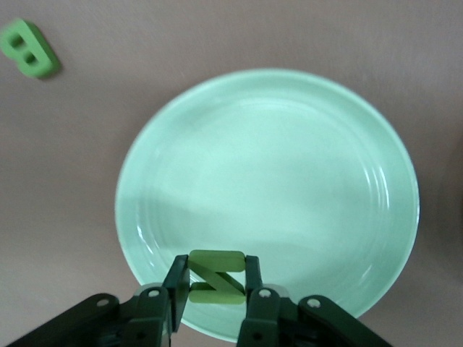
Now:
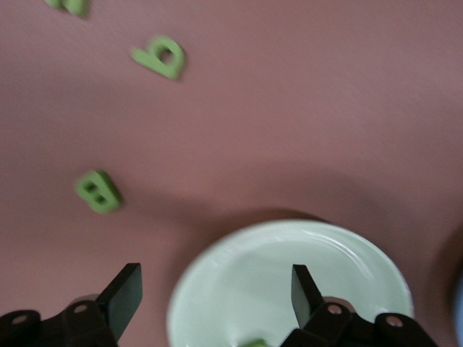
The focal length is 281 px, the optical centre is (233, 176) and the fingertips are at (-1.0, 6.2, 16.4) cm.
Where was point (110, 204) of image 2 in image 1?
[43, 67]
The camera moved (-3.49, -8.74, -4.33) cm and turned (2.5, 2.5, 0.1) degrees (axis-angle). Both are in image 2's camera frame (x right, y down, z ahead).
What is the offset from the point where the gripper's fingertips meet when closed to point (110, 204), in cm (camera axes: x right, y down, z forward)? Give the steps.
Same point in image 1: (43, 67)
Lens distortion: small
Without the rotation = (43, 67) rotated by (-2.5, -2.5, -0.1) degrees = (28, 78)
Parallax in y = 78 - 204 = -126 px
Pixels from centre = 78 - 176 = -98 px
Depth = (focal length × move down - pixels from centre × move ahead) / parallax = (281 × (-8.74) - (-98) × (-4.33)) / (-126) = (-2455.94 - 424.34) / (-126) = -2880.28 / (-126) = 22.9 cm
Right of the camera = (x - centre x) × depth / focal length = (110 - 233) × 22.9 / 281 = -10.0 cm
Down from the camera = (y - centre y) × depth / focal length = (204 - 176) × 22.9 / 281 = 2.3 cm
Offset = (right, down, depth) - fingertips = (-10.0, 2.3, 22.9) - (-1.0, 6.2, 16.4) = (-9.0, -3.9, 6.5) cm
Between the fingers? no
